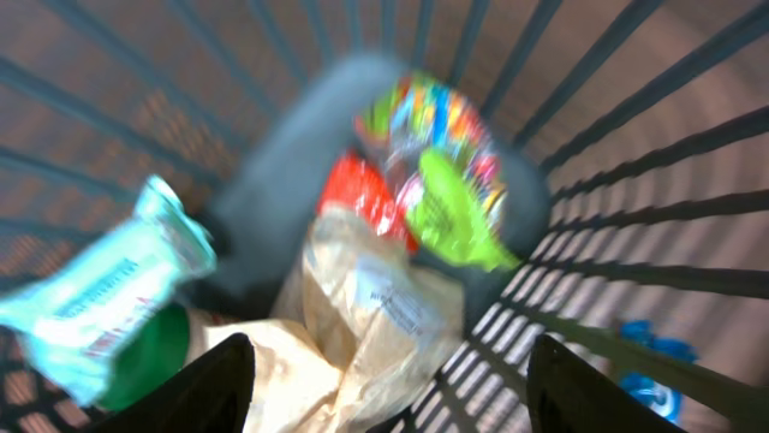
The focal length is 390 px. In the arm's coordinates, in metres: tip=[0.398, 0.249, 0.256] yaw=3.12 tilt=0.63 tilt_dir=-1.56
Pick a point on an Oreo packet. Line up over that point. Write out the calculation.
Oreo packet: pixel (78, 313)
Where the gripper would land: (387, 313)
Error right in the picture ≈ -0.173 m
Error up in the picture ≈ -0.002 m
Picture right, in the arm's axes = (cos(yaw), sin(yaw)) = (cos(3.12), sin(3.12)) = (-1.000, 0.022)
Picture up, in the arm's axes = (-sin(yaw), cos(yaw)) = (-0.022, -1.000)
Move = error right × picture right + error up × picture up = -0.173 × (-1.000, 0.022) + (-0.002) × (-0.022, -1.000) = (0.173, -0.002) m
Target = tip + move = (0.398, 0.249) + (0.173, -0.002) = (0.571, 0.247) m
Length of the move = √(0.173² + (-0.002)²) = 0.173 m
Lined up to begin with (within 0.02 m)? 0.173 ≥ 0.02, so no
